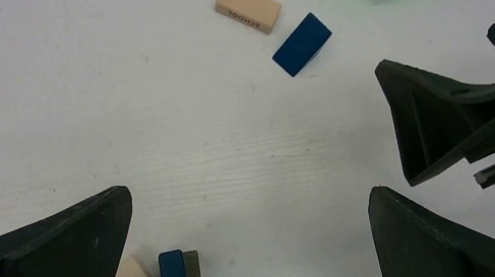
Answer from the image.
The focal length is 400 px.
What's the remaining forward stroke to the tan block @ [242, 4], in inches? About 11.1 in, forward only.
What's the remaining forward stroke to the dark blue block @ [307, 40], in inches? About 9.6 in, forward only.
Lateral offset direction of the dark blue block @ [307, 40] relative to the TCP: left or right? right
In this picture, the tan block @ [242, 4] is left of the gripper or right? My answer: left.
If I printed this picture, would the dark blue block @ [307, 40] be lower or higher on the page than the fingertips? The dark blue block @ [307, 40] is higher in the picture.
